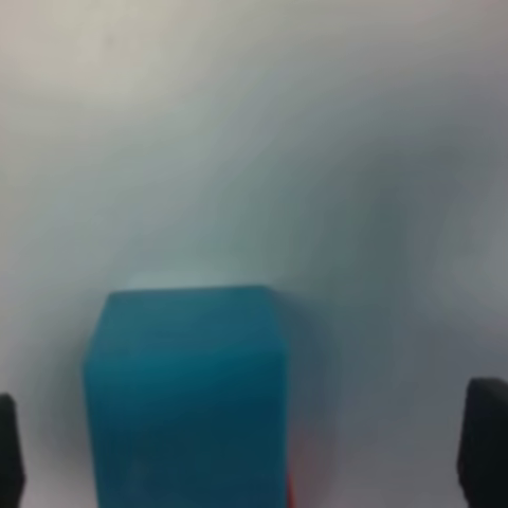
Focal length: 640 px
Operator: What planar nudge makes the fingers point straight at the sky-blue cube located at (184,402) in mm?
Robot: left: 8 mm / up: 3 mm
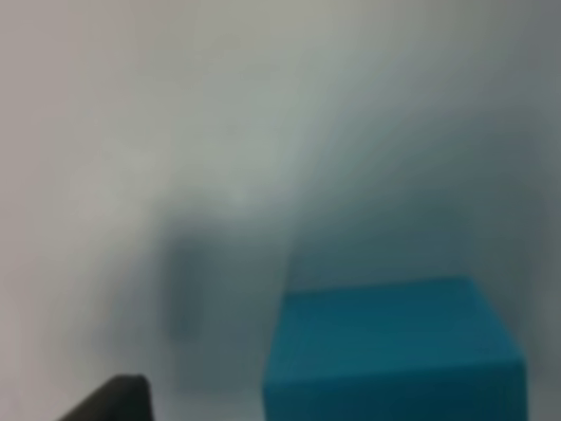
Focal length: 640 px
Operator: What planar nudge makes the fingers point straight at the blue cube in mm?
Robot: right: 5 mm / up: 15 mm
